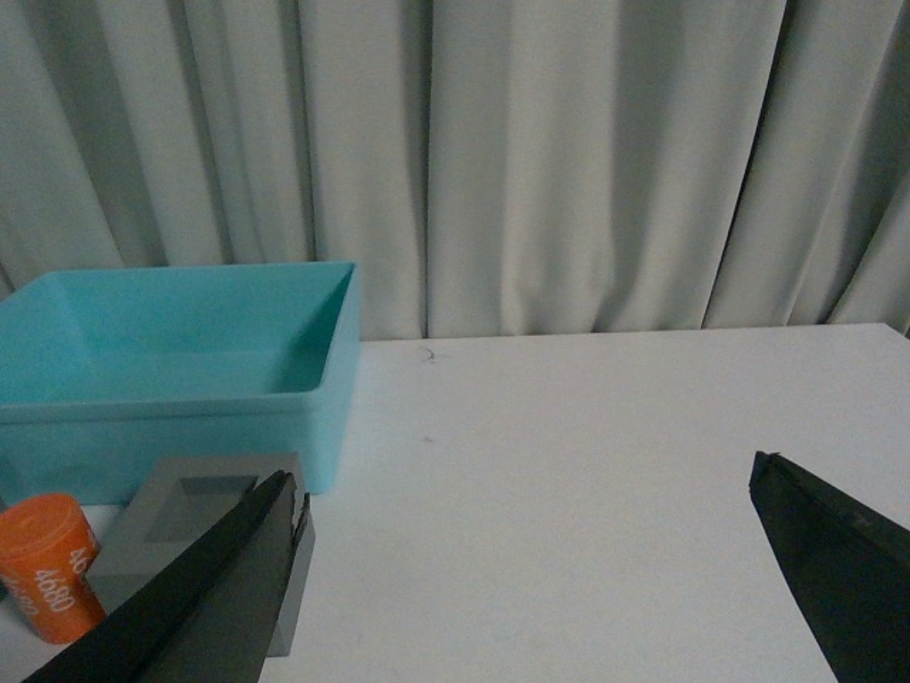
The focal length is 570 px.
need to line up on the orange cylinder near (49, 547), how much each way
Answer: Left 232 mm, down 179 mm.
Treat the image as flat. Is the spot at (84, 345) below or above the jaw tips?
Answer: Above.
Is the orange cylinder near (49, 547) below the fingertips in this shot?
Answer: Yes.
